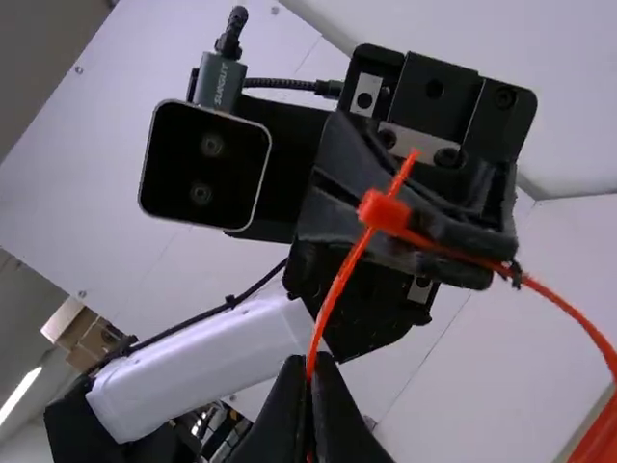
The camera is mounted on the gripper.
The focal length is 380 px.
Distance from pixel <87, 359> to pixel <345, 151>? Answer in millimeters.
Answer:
3021
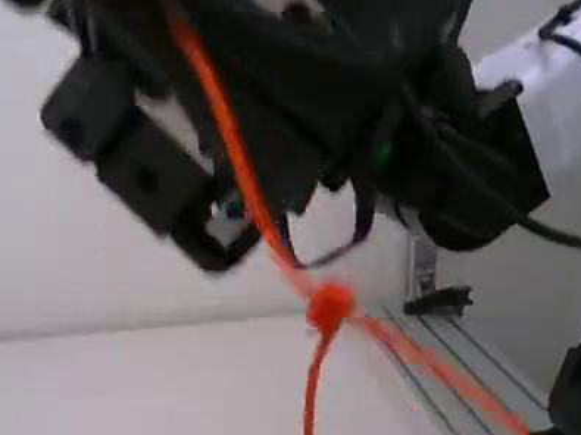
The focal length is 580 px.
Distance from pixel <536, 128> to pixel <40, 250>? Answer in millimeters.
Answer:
754
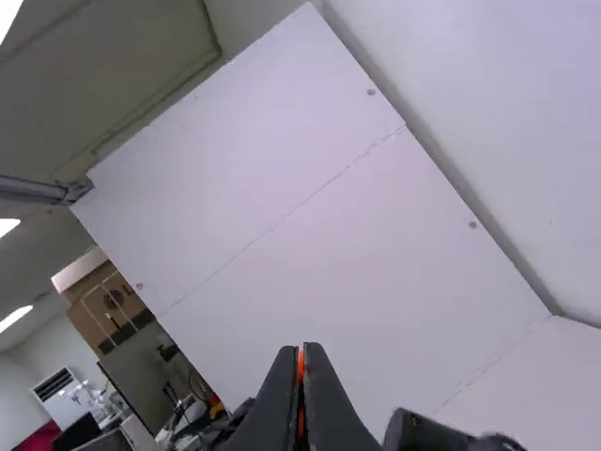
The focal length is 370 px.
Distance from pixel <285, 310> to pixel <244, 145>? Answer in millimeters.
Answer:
407
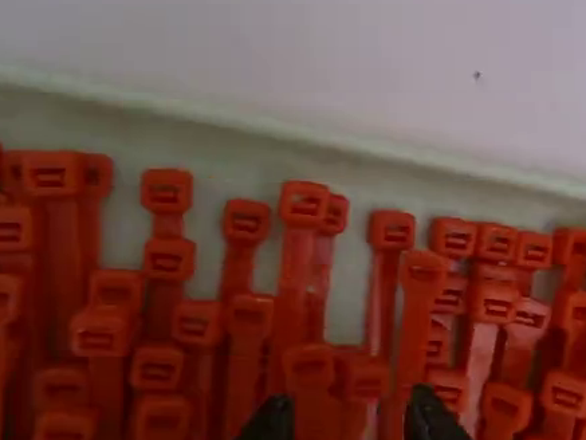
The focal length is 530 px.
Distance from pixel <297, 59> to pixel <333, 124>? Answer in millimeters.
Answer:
16
